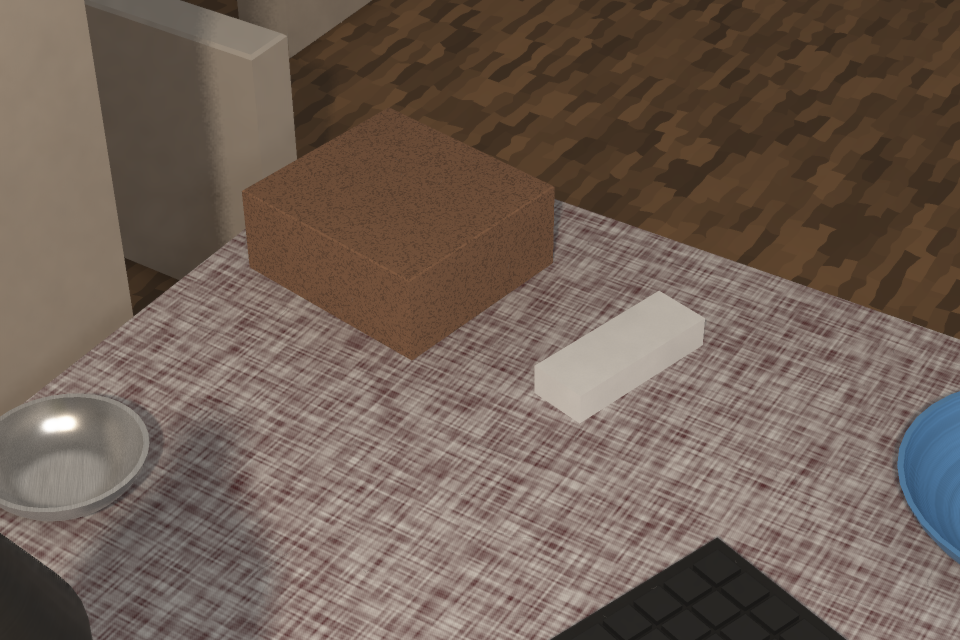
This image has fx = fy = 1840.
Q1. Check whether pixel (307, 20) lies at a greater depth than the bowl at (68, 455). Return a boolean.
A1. true

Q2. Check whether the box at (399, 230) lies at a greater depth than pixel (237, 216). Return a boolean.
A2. false

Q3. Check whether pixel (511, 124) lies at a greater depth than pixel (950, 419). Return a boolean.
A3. true

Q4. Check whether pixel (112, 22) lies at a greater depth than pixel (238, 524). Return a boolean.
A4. true

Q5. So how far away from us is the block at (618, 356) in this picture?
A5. Seen from the camera, the block at (618, 356) lies at a depth of 99.2 centimetres.

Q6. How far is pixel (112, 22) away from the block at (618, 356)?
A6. Straight-line distance, pixel (112, 22) to the block at (618, 356): 120.2 centimetres.

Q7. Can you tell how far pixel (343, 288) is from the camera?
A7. The z-distance from the camera to pixel (343, 288) is 103.2 centimetres.

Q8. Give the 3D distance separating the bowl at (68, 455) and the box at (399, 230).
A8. Measured point to point, the bowl at (68, 455) and the box at (399, 230) are 21.8 centimetres apart.

